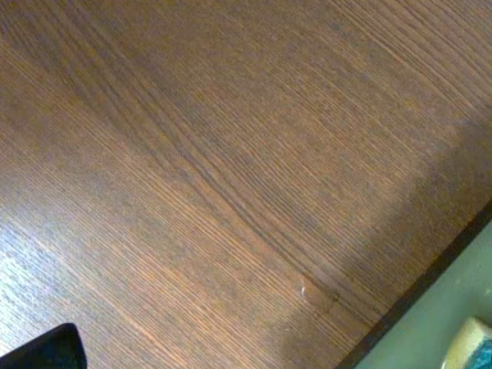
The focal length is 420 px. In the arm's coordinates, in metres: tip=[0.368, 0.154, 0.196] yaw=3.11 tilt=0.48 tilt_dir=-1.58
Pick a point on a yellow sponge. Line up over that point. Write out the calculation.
Yellow sponge: pixel (474, 332)
Spot straight below the gripper: (293, 249)
Gap right in the image ≈ 0.129 m
Gap up in the image ≈ -0.056 m
Image right, in the arm's axes = (cos(yaw), sin(yaw)) = (cos(3.11), sin(3.11)) = (-1.000, 0.032)
Image up, in the arm's axes = (-sin(yaw), cos(yaw)) = (-0.032, -1.000)
Move = gap right × image right + gap up × image up = 0.129 × (-1.000, 0.032) + (-0.056) × (-0.032, -1.000) = (-0.127, 0.060) m
New position = tip + move = (0.368, 0.154) + (-0.127, 0.060) = (0.241, 0.214) m
Distance to move = √((-0.127)² + 0.060²) = 0.140 m
Already lined up (within 0.02 m)? 0.140 ≥ 0.02, so no
